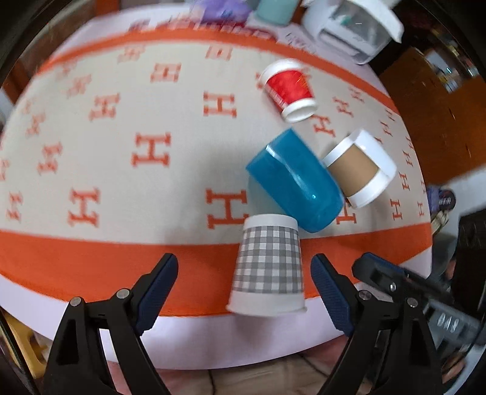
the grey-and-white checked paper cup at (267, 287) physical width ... 5.7 cm
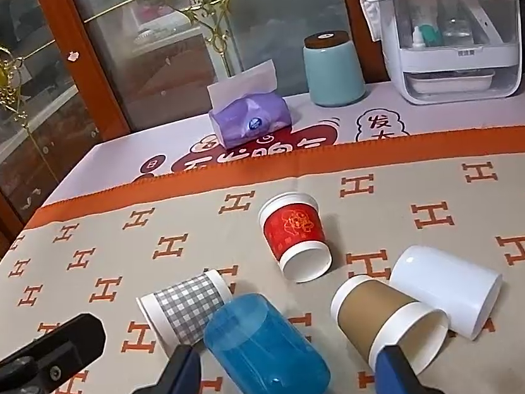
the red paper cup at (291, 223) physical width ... 5.7 cm
